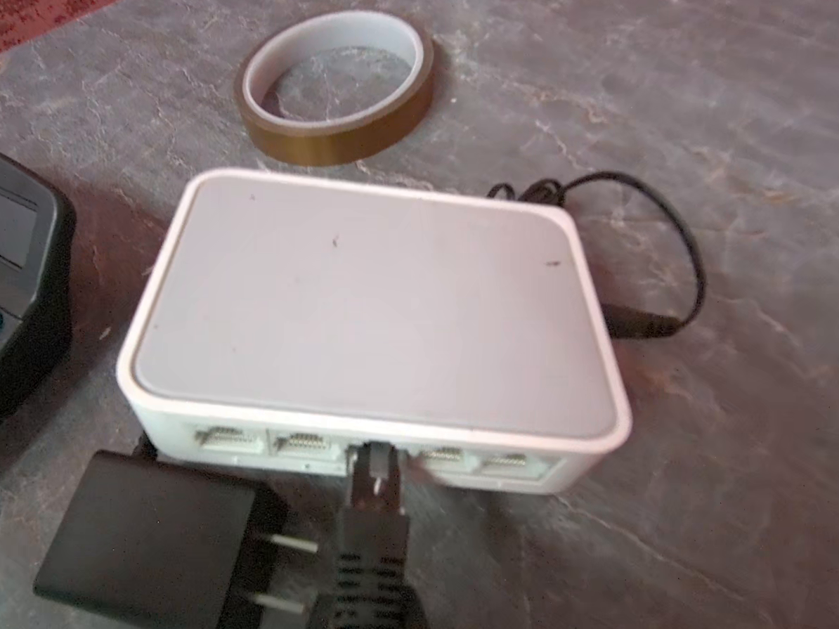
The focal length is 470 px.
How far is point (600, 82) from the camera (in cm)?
20.8
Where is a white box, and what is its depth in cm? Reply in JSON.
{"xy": [349, 314], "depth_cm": 10.7}
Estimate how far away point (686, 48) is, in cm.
21.0
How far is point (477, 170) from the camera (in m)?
0.192
